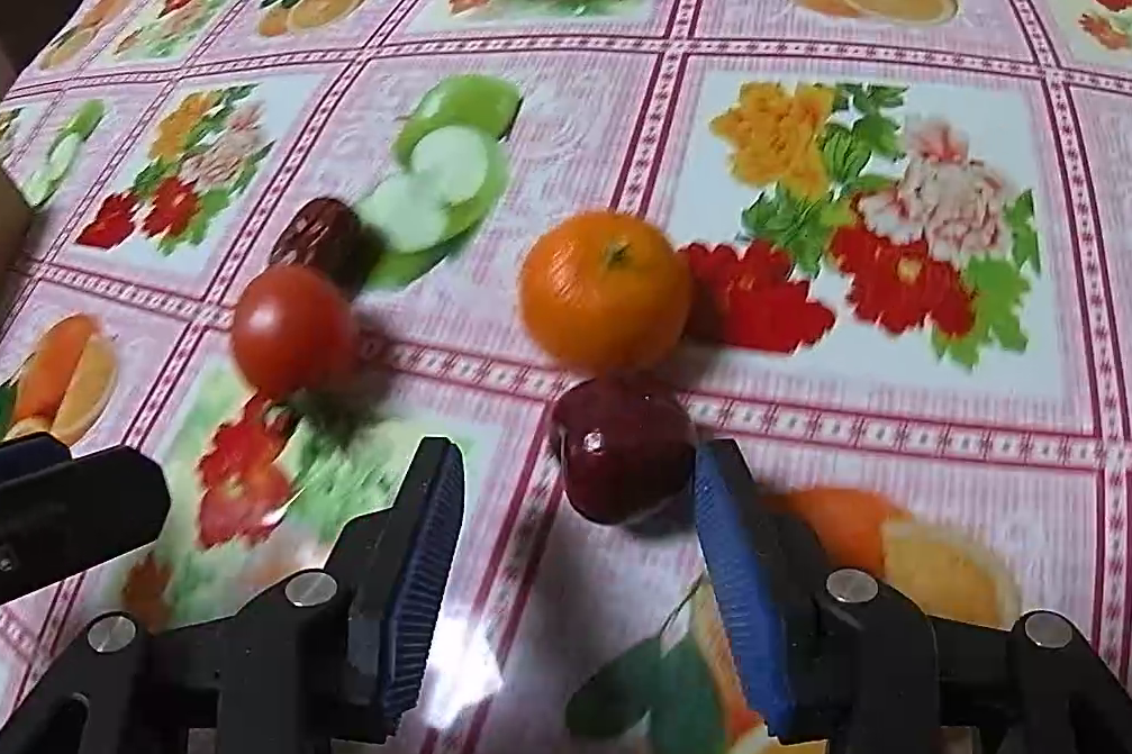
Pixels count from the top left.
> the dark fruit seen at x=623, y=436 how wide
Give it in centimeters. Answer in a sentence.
I'd put it at 2.4 cm.
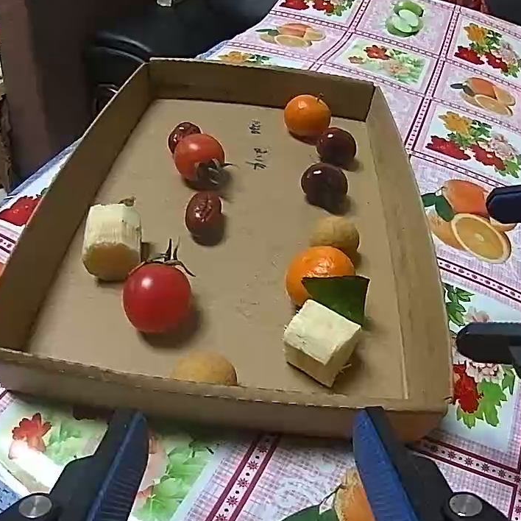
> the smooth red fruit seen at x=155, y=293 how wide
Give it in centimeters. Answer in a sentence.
I'd put it at 3.1 cm.
